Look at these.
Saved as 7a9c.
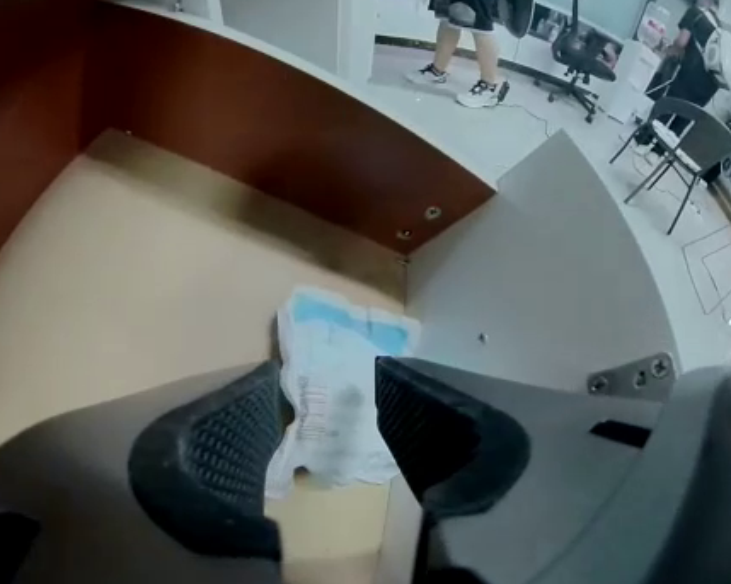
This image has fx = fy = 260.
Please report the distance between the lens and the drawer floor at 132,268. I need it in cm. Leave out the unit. 11.3
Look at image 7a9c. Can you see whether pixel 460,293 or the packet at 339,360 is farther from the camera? pixel 460,293
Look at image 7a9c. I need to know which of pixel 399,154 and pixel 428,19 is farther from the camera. pixel 428,19
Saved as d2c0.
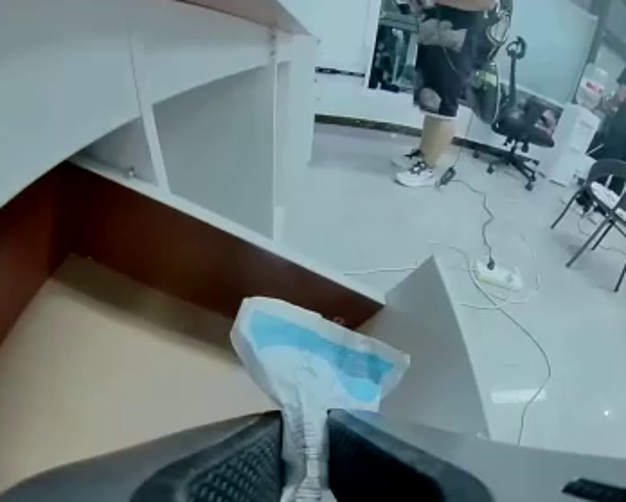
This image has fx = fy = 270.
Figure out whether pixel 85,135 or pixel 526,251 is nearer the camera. pixel 85,135
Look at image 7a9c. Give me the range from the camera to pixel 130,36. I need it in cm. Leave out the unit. 6.1
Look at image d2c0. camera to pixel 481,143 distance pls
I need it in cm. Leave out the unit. 257.4
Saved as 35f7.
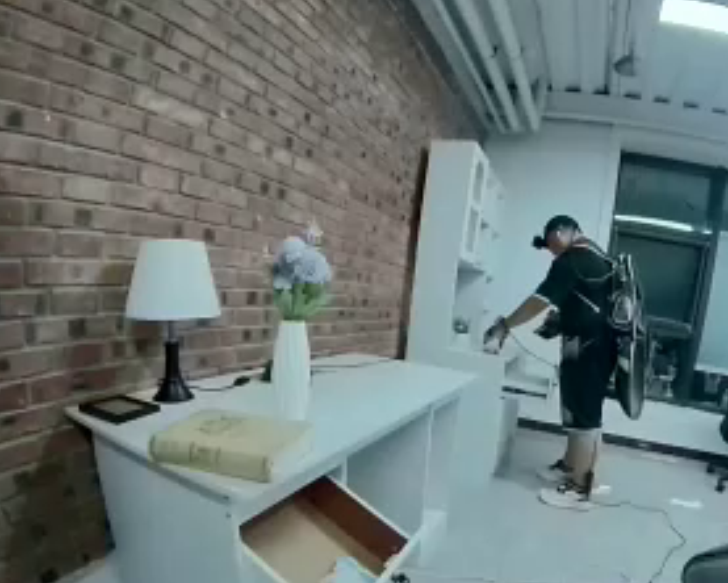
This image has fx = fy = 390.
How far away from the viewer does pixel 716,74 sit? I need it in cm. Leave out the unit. 205.8
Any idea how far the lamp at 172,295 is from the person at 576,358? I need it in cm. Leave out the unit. 175.9
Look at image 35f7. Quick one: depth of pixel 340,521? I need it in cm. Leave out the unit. 81.9
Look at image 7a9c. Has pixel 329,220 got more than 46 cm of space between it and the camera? no
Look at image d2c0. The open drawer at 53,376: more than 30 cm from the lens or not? no
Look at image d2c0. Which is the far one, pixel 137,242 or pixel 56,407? pixel 137,242
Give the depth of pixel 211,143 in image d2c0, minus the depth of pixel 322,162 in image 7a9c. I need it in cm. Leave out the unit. 51.1
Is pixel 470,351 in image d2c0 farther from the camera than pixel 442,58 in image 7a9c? no
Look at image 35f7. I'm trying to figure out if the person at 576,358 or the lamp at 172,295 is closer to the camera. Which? lamp
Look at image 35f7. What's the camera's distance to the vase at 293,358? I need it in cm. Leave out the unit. 78.6
